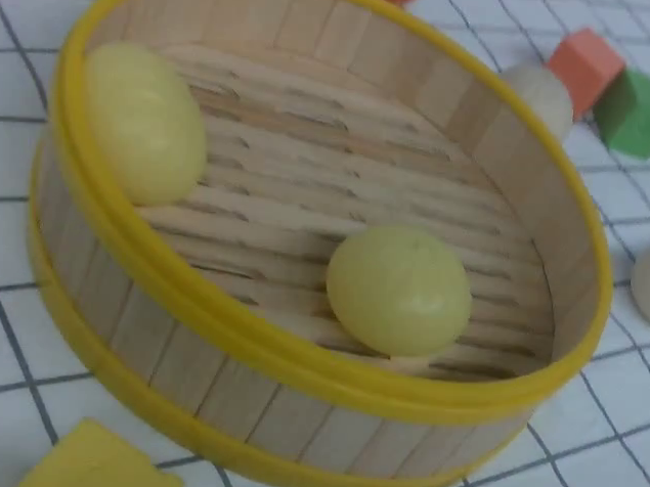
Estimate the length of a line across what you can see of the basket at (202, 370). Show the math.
Real span: about 22.4 cm
Edge pixels: (30, 246), (607, 246)
Apparent span = 607 - 30 = 577 px
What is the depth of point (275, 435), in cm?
30.0
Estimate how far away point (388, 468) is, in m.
0.320
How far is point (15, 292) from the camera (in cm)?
31.5
